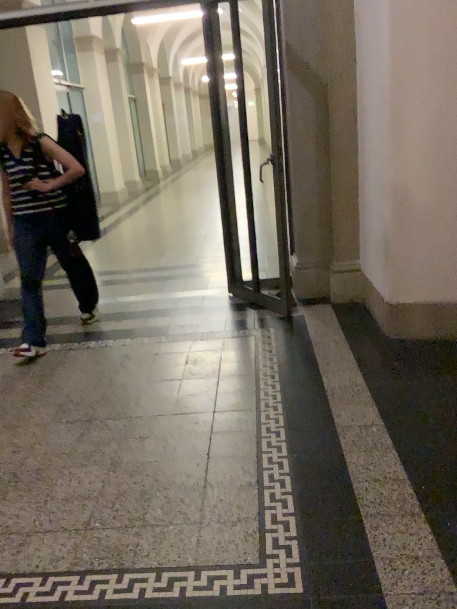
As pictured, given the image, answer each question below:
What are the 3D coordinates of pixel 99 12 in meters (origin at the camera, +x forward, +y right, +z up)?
(4.19, -0.92, 2.08)

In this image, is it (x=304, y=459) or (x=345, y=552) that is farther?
(x=304, y=459)

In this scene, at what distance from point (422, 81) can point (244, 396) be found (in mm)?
1812

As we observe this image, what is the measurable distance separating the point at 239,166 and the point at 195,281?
103cm

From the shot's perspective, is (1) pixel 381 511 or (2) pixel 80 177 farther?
(2) pixel 80 177

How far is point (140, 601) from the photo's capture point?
1.68 metres

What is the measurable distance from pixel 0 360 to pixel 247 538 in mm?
2383

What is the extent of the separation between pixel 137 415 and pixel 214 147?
2420 mm

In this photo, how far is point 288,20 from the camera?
399 centimetres

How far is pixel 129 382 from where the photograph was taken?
3158mm

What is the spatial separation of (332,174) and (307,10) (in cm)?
106

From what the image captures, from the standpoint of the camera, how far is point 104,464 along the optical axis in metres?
2.40

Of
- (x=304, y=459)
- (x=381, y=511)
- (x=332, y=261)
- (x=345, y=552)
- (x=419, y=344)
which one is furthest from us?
(x=332, y=261)

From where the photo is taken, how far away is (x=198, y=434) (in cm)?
256

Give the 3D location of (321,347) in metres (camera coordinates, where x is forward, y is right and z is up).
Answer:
(3.37, 0.53, -0.24)

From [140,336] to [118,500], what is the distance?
1.78 metres

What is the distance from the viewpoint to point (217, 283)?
4.79m

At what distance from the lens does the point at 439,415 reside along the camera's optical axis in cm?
251

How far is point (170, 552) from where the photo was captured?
1864 millimetres

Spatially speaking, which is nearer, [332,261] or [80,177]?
[80,177]

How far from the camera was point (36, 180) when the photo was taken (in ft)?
12.4

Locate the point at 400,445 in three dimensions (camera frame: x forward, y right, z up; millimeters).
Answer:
(2340, 684, -561)

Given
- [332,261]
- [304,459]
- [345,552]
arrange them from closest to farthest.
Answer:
1. [345,552]
2. [304,459]
3. [332,261]
